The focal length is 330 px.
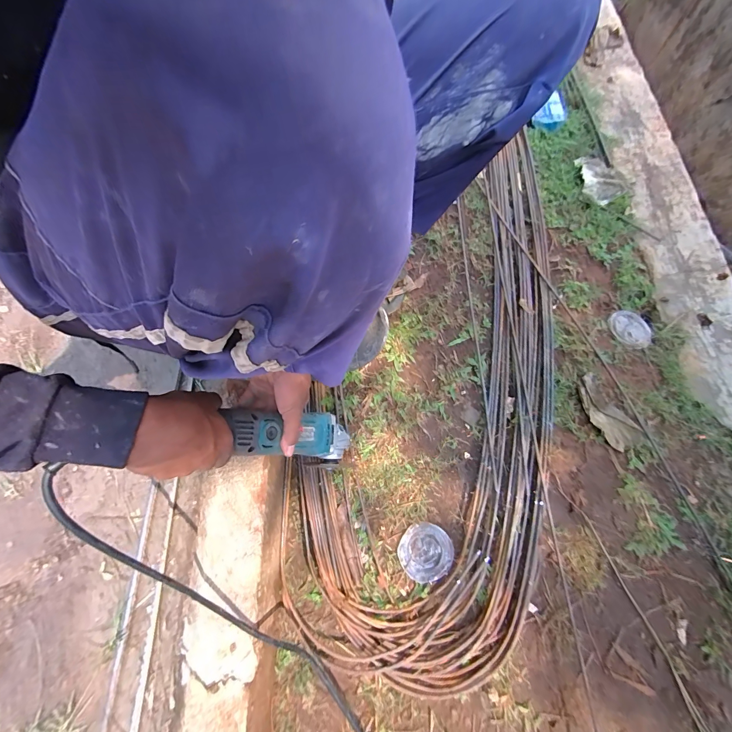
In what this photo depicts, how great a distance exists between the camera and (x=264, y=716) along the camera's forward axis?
45.0 cm

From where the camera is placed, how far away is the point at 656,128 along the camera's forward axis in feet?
2.96

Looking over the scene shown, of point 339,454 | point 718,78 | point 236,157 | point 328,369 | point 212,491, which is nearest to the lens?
point 236,157

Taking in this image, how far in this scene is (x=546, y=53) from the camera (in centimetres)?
30.7

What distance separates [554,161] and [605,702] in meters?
1.09

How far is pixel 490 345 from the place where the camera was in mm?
685

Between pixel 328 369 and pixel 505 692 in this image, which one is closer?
pixel 328 369

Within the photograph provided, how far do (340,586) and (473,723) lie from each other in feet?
0.90

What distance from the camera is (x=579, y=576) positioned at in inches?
21.96

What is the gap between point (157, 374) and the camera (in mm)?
639

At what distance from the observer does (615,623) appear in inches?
21.38

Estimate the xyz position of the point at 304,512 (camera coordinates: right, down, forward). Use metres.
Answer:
(-0.104, 0.249, 0.563)

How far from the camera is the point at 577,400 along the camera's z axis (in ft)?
2.14

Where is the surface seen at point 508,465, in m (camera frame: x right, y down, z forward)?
(0.258, 0.180, 0.601)

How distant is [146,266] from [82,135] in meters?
0.04

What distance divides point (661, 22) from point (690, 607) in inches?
86.93

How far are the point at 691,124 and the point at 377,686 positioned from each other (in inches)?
83.58

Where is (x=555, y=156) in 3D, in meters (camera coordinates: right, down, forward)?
(0.483, -0.533, 0.848)

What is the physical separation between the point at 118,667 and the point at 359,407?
20.67 inches

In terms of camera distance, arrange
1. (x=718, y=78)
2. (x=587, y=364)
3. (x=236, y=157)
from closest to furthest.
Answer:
(x=236, y=157), (x=587, y=364), (x=718, y=78)

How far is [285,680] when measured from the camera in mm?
501

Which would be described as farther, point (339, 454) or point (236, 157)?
point (339, 454)

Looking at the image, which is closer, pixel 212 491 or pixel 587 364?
pixel 212 491
